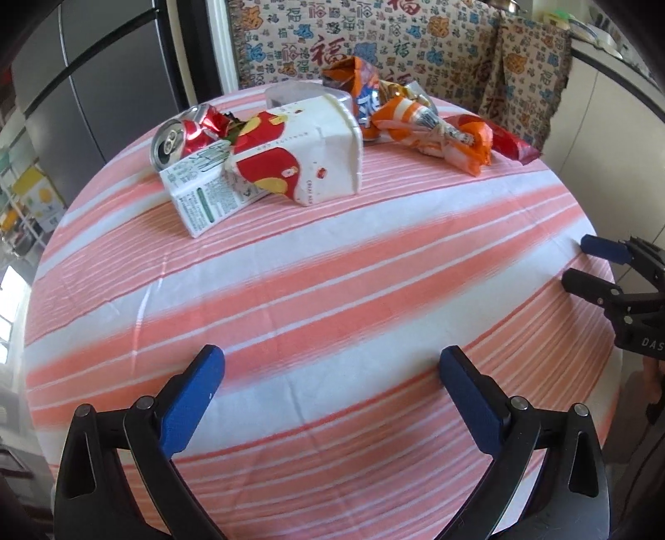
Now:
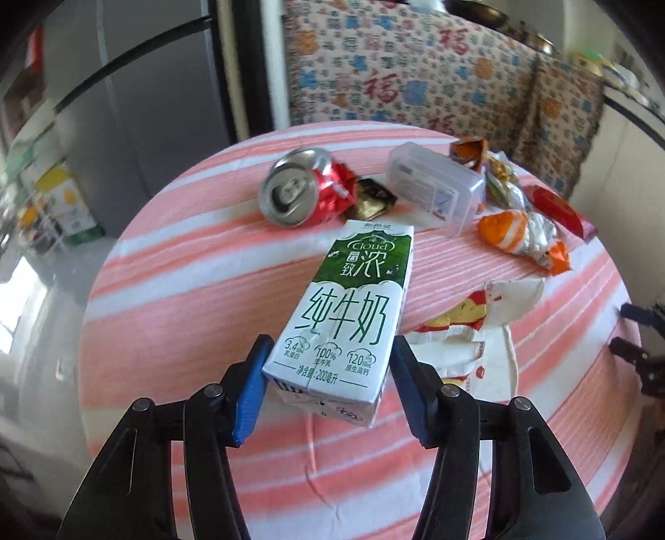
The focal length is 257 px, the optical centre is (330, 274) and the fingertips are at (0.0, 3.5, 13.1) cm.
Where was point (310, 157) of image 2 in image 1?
[194, 112]
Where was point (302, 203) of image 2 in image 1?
[176, 150]
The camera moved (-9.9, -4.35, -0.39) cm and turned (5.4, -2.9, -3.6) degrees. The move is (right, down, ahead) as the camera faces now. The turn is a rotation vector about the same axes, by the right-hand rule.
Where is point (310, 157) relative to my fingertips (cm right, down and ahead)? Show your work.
Match in image 1: (194, 112)
Lens distortion: too large to triangulate
Estimated depth: about 21.4 cm
Right of the camera: about -1.8 cm
Down from the camera: about -10.5 cm
From the fingertips = (right, down, depth) - fingertips = (-1.8, -10.5, 21.4) - (0.0, 3.5, 13.1) = (-1.8, -14.0, 8.3) cm
Between the fingers? no
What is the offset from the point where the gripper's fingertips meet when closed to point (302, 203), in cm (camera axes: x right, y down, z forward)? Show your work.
Match in image 1: (176, 150)
Lens distortion: too large to triangulate
Estimated depth: about 20.1 cm
Right of the camera: about -2.2 cm
Down from the camera: about -5.8 cm
From the fingertips = (right, down, depth) - fingertips = (-2.2, -5.8, 20.1) - (0.0, 3.5, 13.1) = (-2.2, -9.3, 7.0) cm
Between the fingers? no
